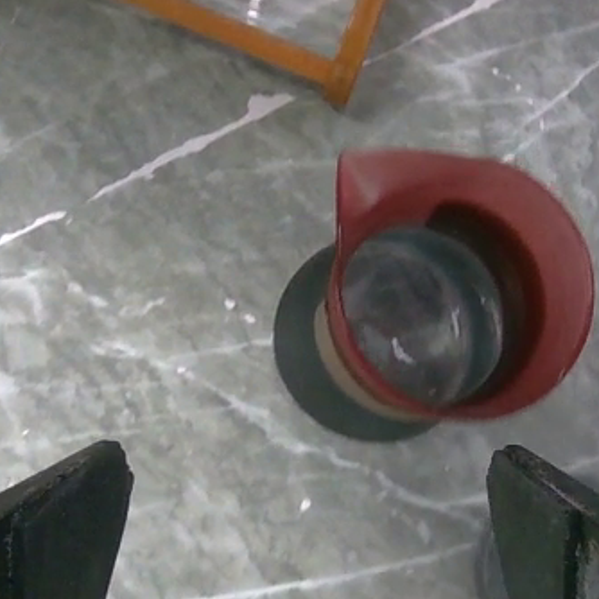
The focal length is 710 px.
remaining fingertip advance to the orange wooden rack at pixel (334, 72)? Answer in a sentence. It's 19.6 cm.
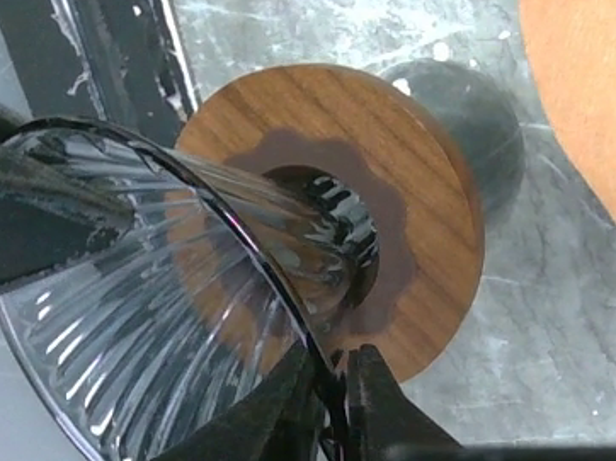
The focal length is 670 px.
remaining fingertip advance to the round wooden collar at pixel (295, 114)? Answer in a sentence. It's 6.5 cm.
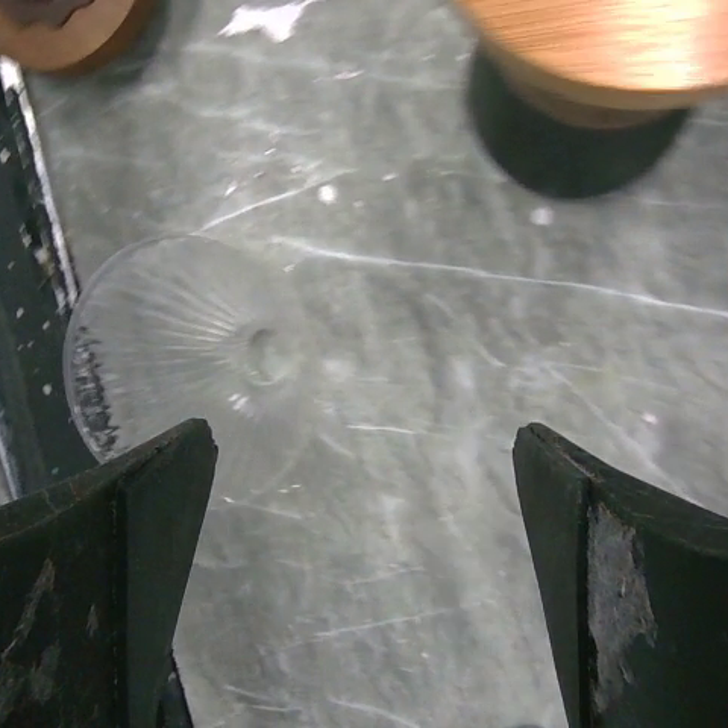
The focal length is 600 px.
remaining fingertip advance to the round wooden collar at pixel (103, 29)? Answer in a sentence. It's 18.7 cm.
